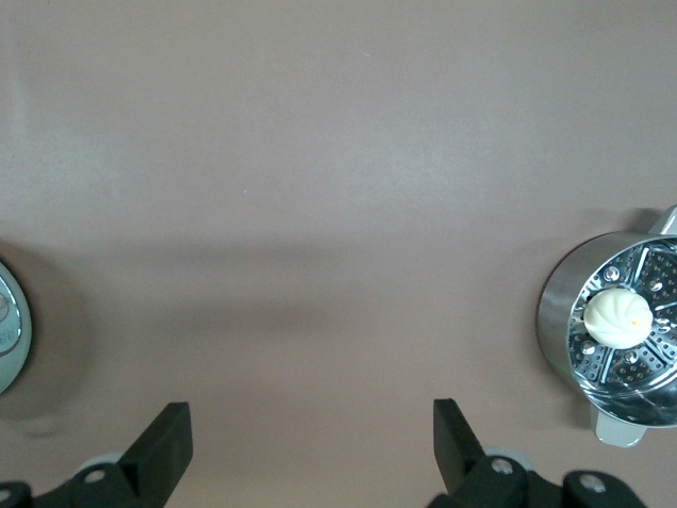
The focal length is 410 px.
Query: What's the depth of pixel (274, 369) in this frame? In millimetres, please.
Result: Approximately 578 millimetres.
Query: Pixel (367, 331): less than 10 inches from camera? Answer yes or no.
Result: no
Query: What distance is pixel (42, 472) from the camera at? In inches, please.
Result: Estimated at 23.9 inches.
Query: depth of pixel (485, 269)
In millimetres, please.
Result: It's roughly 553 millimetres from the lens.
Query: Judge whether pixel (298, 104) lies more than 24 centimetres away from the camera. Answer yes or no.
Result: yes
